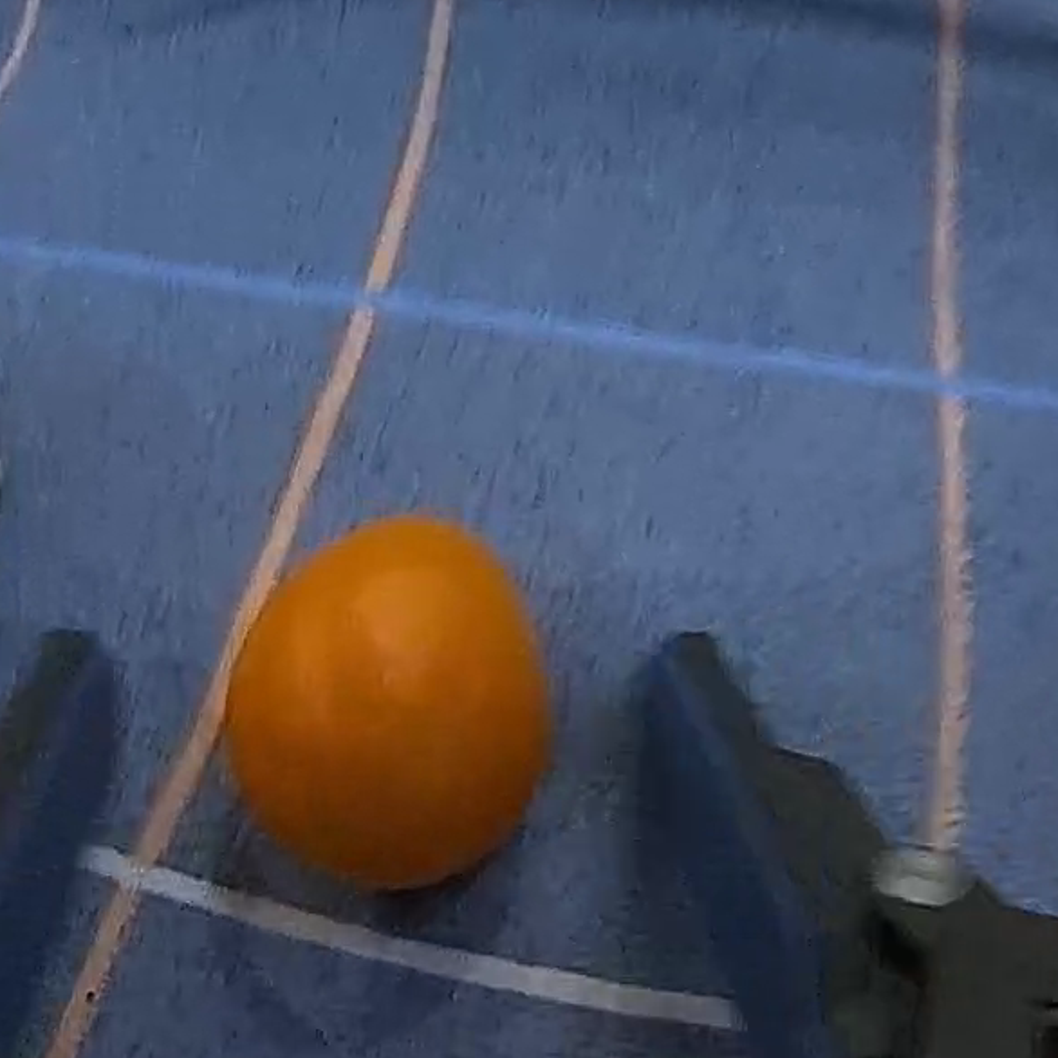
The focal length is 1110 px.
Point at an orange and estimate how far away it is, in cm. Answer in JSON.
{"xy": [383, 692], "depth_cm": 10.3}
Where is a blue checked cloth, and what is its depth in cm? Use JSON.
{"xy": [775, 156], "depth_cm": 17.3}
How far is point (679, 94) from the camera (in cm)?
18.0
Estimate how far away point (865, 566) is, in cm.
13.3
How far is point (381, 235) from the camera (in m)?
0.181
